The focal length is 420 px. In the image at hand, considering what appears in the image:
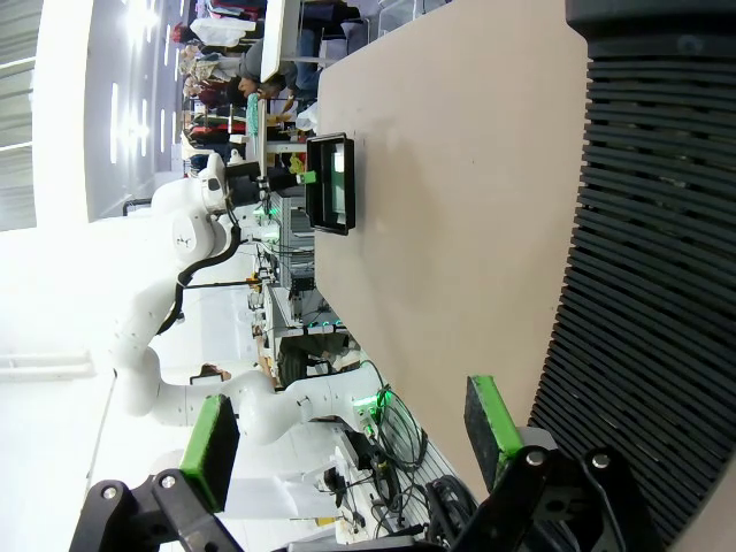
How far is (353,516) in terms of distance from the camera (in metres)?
1.264

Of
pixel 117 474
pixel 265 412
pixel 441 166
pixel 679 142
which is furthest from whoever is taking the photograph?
pixel 117 474

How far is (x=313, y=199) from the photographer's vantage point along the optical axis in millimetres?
854

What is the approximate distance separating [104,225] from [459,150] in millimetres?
4223

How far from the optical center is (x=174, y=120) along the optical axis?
633.9 cm

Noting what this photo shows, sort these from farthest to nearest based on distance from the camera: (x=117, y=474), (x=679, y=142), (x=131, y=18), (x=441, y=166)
(x=131, y=18), (x=117, y=474), (x=441, y=166), (x=679, y=142)

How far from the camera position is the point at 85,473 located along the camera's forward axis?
8.935 ft

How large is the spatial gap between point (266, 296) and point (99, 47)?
11.428 feet

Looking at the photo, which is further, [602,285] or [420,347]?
[420,347]

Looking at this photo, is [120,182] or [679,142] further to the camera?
[120,182]

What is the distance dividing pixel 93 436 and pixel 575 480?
14.015ft

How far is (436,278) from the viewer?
53.8cm

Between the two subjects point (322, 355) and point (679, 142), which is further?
point (322, 355)

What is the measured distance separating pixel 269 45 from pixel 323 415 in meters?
1.745

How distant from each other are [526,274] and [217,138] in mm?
3786

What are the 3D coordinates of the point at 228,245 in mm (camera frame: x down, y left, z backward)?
(-90, 313, -883)

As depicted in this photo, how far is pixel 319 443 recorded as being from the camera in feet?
10.626

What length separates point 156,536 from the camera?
88 millimetres

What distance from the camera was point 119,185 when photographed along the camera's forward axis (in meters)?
4.641

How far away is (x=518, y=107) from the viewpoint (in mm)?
354

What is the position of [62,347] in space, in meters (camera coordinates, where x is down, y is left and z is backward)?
(0.685, 3.420, -3.718)

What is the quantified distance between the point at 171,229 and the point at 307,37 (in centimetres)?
238.4

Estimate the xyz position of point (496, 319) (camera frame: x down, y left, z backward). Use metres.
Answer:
(0.034, -0.133, -0.424)
